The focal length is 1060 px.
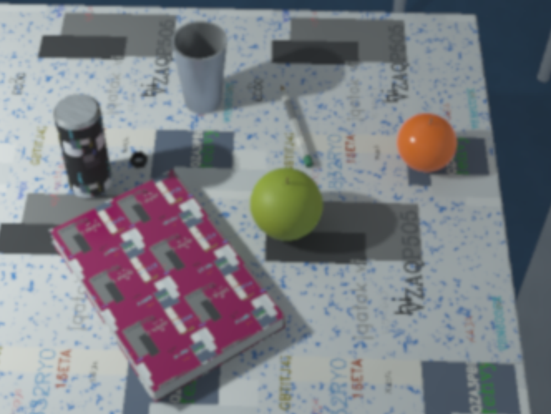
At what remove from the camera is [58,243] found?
3.924ft

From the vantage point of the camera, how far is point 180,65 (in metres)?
1.277

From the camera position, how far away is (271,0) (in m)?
2.716

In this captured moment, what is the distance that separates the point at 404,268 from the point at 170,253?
26.5cm

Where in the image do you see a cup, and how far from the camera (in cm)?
[201, 72], 127.2 cm

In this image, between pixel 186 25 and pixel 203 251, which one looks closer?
pixel 203 251

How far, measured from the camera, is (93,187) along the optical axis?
124.5cm

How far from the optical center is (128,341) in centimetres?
112.5

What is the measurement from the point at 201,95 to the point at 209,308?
296 mm

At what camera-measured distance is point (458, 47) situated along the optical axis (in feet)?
4.668

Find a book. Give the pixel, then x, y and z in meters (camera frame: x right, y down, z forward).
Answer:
[166, 283], at (-0.119, 0.084, 1.168)

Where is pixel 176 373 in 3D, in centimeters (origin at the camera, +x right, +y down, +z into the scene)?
(-10.2, 17.1, 110.4)

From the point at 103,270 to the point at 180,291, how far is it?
0.296ft

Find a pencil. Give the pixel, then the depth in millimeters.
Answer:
[296, 128], 1321 millimeters

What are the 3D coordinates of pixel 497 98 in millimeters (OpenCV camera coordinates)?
(524, -256, 2527)

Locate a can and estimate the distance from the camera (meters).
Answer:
(83, 145), 1.182 meters

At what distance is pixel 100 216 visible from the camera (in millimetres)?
1219

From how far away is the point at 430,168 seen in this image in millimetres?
1268

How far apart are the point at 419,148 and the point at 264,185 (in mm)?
195
